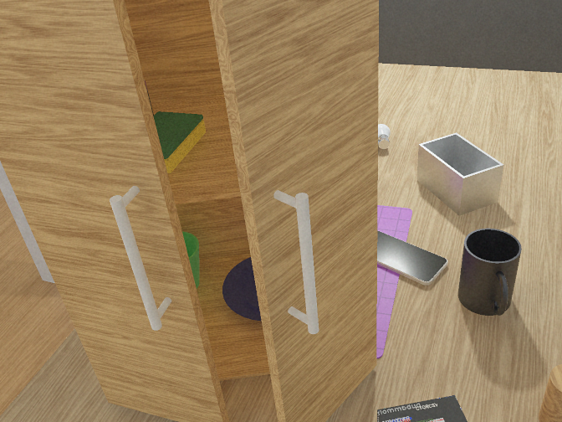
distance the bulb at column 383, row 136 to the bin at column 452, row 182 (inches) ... 10.2
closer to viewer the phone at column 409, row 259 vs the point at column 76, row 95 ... point at column 76, row 95
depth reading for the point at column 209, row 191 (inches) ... 25.4
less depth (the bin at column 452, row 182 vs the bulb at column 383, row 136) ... bin
